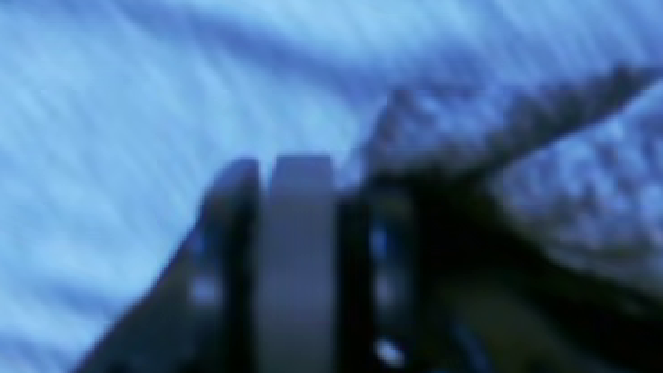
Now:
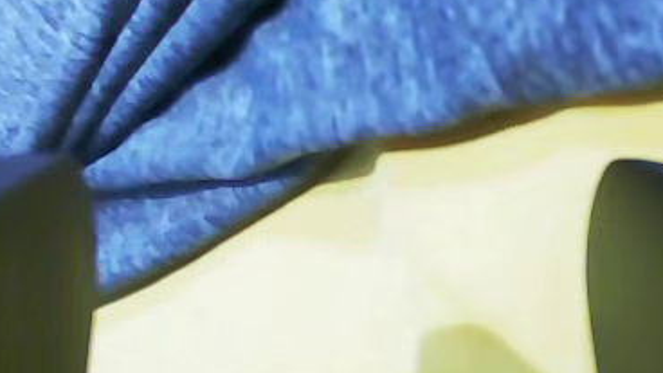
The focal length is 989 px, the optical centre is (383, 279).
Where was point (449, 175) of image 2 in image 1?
out of view
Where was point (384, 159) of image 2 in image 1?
out of view
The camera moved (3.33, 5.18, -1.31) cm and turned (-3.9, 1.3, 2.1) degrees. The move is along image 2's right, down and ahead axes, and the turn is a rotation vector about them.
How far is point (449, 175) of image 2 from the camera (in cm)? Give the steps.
Same point in image 1: out of view, so can't triangulate
Estimated depth ~ 16.1 cm
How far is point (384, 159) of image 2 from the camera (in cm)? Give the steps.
Same point in image 1: out of view, so can't triangulate
Estimated depth ~ 17.0 cm
